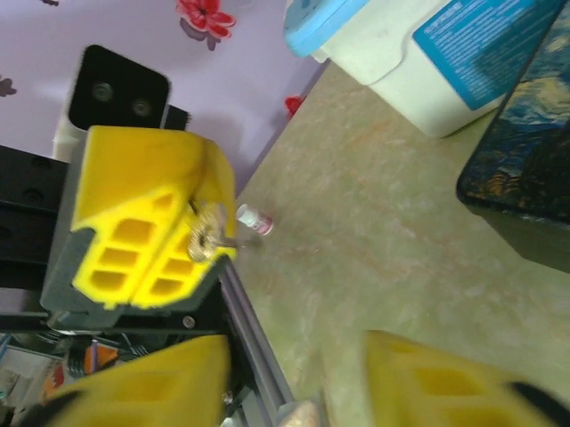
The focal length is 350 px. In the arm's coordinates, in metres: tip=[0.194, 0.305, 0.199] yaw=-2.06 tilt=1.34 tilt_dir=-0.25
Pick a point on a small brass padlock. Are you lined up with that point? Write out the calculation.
Small brass padlock: at (206, 238)
Spot straight below the gripper: below the image
Offset right in the image: about -0.006 m
Offset up in the image: about 0.026 m
Image right, in the arm's axes = (cos(yaw), sin(yaw)) = (cos(-2.06), sin(-2.06)) = (-0.470, -0.883)
Image up, in the arm's axes = (-sin(yaw), cos(yaw)) = (0.883, -0.470)
Move = offset right * image right + offset up * image up = -0.006 * (-0.470, -0.883) + 0.026 * (0.883, -0.470) = (0.026, -0.007) m
New position = tip + move = (0.194, 0.305) + (0.026, -0.007) = (0.220, 0.298) m
Length of the move = sqrt(0.026^2 + (-0.007)^2) = 0.027 m
Lined up (within 0.02 m)? 0.027 >= 0.02, so no
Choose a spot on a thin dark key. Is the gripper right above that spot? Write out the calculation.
Thin dark key: at (230, 241)
Spot straight below the gripper: below the image
Offset right in the image: about -0.008 m
Offset up in the image: about 0.033 m
Image right, in the arm's axes = (cos(yaw), sin(yaw)) = (cos(-2.06), sin(-2.06)) = (-0.470, -0.883)
Image up, in the arm's axes = (-sin(yaw), cos(yaw)) = (0.883, -0.470)
Move = offset right * image right + offset up * image up = -0.008 * (-0.470, -0.883) + 0.033 * (0.883, -0.470) = (0.033, -0.008) m
New position = tip + move = (0.194, 0.305) + (0.033, -0.008) = (0.227, 0.297) m
Length of the move = sqrt(0.033^2 + (-0.008)^2) = 0.034 m
Lined up (within 0.02 m)? 0.034 >= 0.02, so no
